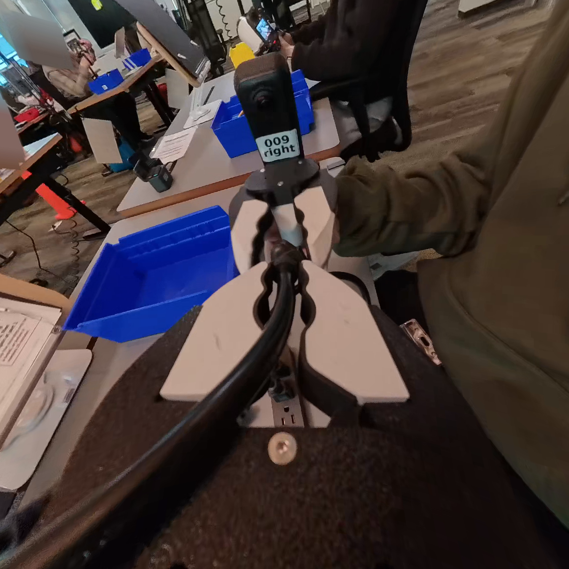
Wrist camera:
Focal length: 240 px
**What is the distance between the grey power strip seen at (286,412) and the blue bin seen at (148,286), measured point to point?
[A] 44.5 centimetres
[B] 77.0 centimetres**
A

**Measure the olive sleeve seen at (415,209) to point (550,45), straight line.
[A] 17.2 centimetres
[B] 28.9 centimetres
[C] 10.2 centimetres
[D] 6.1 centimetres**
A

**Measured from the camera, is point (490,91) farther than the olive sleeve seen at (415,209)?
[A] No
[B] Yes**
B

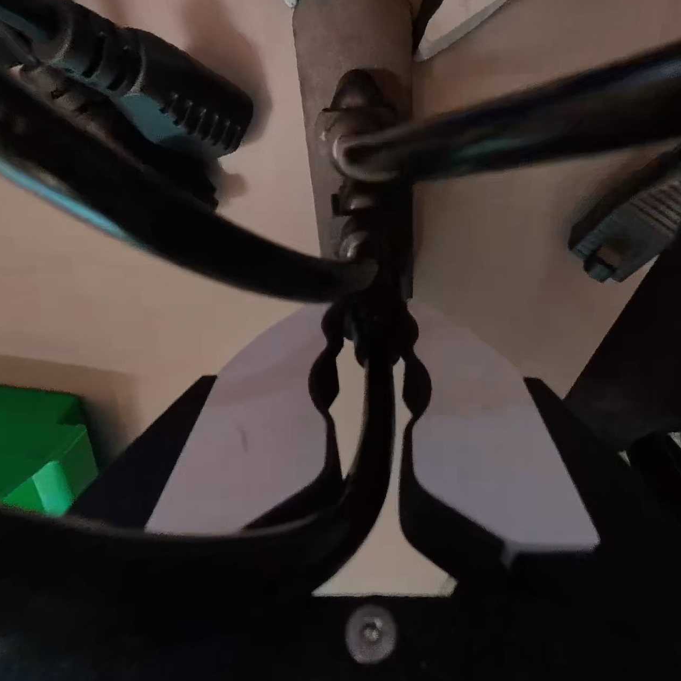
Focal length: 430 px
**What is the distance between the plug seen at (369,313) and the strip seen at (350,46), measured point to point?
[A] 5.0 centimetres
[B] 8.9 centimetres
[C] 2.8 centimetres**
B

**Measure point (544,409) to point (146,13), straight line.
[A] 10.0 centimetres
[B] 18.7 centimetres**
B

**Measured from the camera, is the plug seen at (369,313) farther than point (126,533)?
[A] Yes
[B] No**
A

